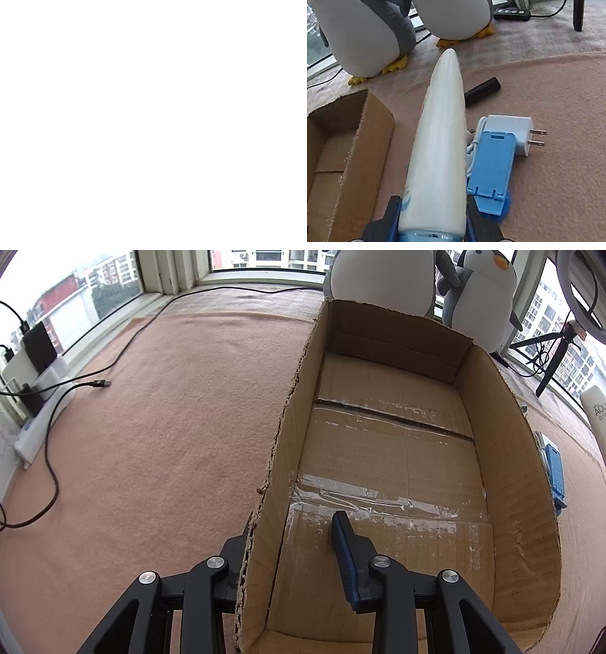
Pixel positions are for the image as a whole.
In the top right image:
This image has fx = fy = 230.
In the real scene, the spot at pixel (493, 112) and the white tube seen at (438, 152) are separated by 172 millimetres, point to point.
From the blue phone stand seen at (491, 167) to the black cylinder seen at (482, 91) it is 109 millimetres.
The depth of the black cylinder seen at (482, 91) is 281 millimetres.
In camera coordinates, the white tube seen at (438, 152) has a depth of 109 millimetres.
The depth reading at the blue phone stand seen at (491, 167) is 205 millimetres.
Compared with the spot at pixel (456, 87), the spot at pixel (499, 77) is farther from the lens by 149 millimetres.
